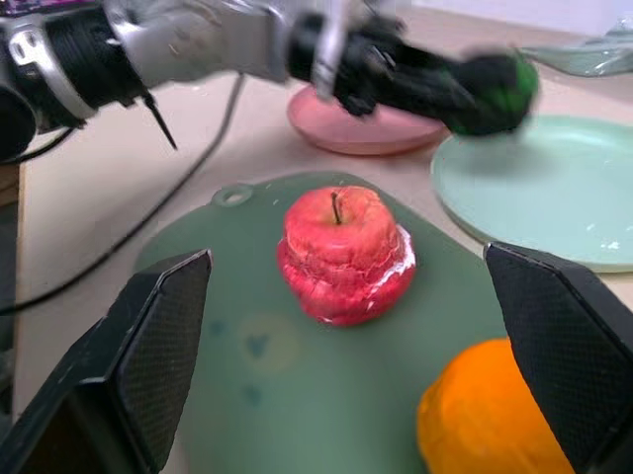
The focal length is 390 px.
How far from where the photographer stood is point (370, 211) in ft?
0.69

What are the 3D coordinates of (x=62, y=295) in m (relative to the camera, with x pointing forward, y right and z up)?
(0.283, -0.181, -0.043)

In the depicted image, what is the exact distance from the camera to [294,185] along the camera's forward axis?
34.9 centimetres

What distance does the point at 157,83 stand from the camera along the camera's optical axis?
0.26 meters

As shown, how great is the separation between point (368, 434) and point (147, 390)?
5.73 inches

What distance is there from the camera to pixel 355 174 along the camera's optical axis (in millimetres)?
357

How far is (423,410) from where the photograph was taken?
6.25 inches

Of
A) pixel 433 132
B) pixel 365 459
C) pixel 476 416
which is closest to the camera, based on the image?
pixel 476 416

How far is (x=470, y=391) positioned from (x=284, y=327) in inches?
4.73

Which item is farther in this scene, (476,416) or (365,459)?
(365,459)

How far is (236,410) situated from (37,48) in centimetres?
23.3

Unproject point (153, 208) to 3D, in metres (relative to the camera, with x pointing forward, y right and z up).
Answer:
(0.350, -0.142, 0.025)

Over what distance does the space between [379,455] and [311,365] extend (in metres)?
0.06

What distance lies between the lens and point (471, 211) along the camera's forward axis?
11.52 inches

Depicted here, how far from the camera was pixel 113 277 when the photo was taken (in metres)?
0.29

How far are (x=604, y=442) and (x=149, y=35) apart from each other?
0.28m

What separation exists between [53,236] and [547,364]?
38.1 cm

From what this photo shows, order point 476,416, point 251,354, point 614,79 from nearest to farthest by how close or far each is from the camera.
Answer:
point 476,416, point 251,354, point 614,79

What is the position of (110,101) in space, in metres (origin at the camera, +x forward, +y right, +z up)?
(0.258, -0.134, 0.090)

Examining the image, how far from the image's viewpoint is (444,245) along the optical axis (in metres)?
0.27

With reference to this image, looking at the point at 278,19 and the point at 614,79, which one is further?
the point at 614,79

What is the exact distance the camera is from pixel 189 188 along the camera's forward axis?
0.37m

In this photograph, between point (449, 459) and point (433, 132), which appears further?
point (433, 132)
